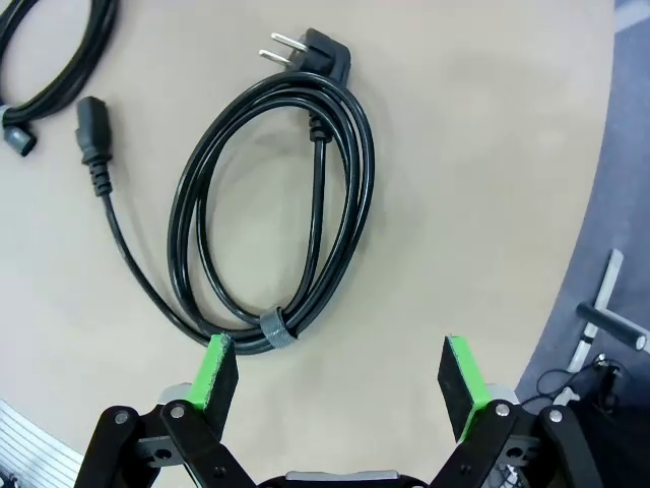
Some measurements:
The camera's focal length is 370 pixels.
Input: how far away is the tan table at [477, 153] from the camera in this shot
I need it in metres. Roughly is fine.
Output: 0.20 m
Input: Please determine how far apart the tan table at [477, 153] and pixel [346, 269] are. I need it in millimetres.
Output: 106 mm
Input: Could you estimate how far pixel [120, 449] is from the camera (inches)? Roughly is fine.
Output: 3 in
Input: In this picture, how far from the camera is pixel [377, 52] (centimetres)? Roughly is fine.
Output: 20 cm
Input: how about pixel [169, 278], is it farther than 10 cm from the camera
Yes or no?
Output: yes
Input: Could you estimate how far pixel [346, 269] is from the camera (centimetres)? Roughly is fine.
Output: 21 cm
